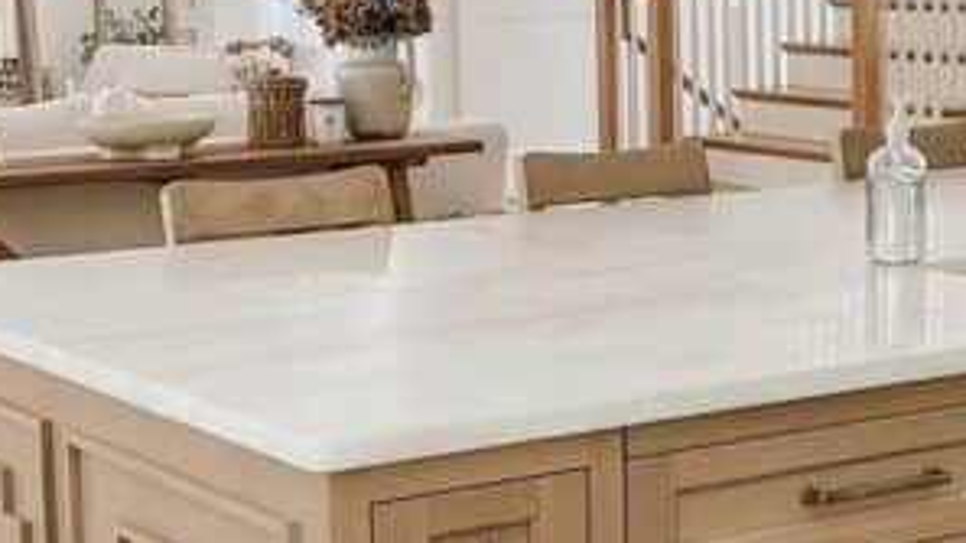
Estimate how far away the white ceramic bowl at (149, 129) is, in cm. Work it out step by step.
Edge pixels: (86, 135), (214, 132)
Actual size ≈ 31.5 cm
Size in pixels = sqrt((214 - 86)^2 + (135 - 132)^2) = 128 px
Focal length ≈ 2360 px
Distance = focal length * actual size / size in pixels = 2360 * 31.5 / 128 = 580.8 cm
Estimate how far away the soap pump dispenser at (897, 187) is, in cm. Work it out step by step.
Edge pixels: (898, 106), (898, 267)
Actual size ≈ 20.1 cm
Size in pixels = 267 - 106 = 161 px
Distance = focal length * actual size / size in pixels = 2360 * 20.1 / 161 = 294.6 cm
